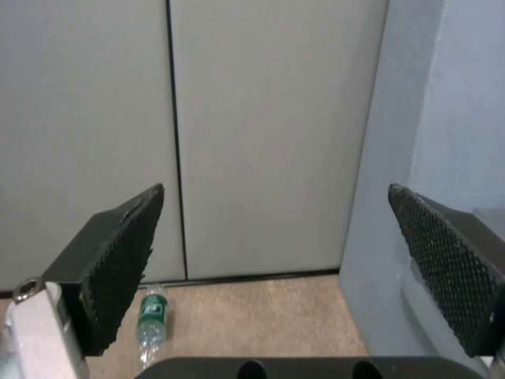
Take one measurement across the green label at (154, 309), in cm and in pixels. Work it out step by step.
Physical span ≈ 5.7 cm
Edges: (140, 308), (167, 310)
Span in the image = √((167 - 140)² + (310 - 308)²) = 27 px
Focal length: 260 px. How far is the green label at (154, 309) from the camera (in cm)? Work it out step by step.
Depth = focal length × physical span / span in the image = 260 × 5.7 / 27 = 54.9 cm
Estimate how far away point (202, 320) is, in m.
0.58
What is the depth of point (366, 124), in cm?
53.0
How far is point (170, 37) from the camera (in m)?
0.43
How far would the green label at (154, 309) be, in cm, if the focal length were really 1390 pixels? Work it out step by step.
Depth = focal length × physical span / span in the image = 1390 × 5.7 / 27 = 293.4 cm
